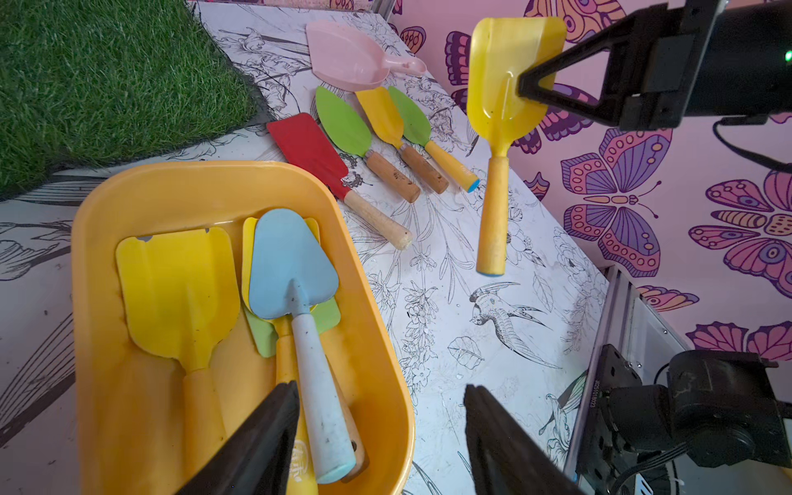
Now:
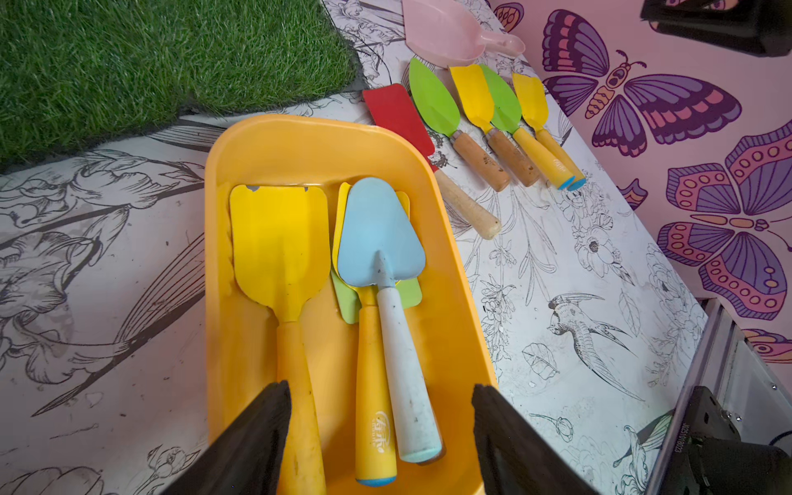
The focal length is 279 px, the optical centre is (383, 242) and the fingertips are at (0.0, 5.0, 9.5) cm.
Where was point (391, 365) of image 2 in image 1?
[305, 391]
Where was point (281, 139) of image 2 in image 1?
[169, 186]
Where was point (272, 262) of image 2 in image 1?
[175, 311]
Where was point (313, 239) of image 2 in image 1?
[220, 279]
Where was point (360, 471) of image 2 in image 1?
out of view
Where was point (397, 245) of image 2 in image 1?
[310, 270]
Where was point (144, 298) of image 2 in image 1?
[19, 378]
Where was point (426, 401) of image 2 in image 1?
[339, 419]
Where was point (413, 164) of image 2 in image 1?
[316, 192]
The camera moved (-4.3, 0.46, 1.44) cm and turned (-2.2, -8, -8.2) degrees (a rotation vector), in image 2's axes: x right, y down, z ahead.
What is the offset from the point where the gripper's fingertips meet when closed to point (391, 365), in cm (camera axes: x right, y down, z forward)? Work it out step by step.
Match in image 1: (305, 391)
Lens distortion: small
Corrected for the turn = (305, 391) rotated by (2.2, 8, 8.2) degrees = (328, 364)
Parallax in x = 328 - 391 = -63 px
Pixels from centre = 328 - 383 = -55 px
Depth = (focal length · move right - pixels from centre · move ahead) / parallax = (279 · (-4.3) - (-55) · 1.44) / (-63) = (-1199.7 - (-79.2)) / (-63) = -1120.5 / (-63) = 17.8 cm
Right of the camera ≈ 0.5 cm
Down from the camera ≈ 7.3 cm
From the fingertips = (right, down, depth) - fingertips = (0.5, 7.3, 17.8) - (0.0, 5.0, 9.5) = (0.5, 2.3, 8.3) cm
Is that point where the fingertips would close? no
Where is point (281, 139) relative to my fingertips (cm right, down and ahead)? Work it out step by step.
Match in image 1: (169, 186)
Lens distortion: small
Corrected for the turn = (169, 186) rotated by (2.2, 8, 8.2) degrees = (233, 155)
Parallax in x = 233 - 281 = -48 px
Pixels from centre = 233 - 383 = -150 px
Depth = (focal length · move right - pixels from centre · move ahead) / parallax = (279 · (-4.3) - (-150) · 1.44) / (-48) = (-1199.7 - (-216)) / (-48) = -983.7 / (-48) = 20.5 cm
Right of the camera ≈ -7.4 cm
Down from the camera ≈ -7.1 cm
From the fingertips = (right, down, depth) - fingertips = (-7.4, -7.1, 20.5) - (0.0, 5.0, 9.5) = (-7.4, -12.1, 11.0) cm
Is that point where the fingertips would close? no
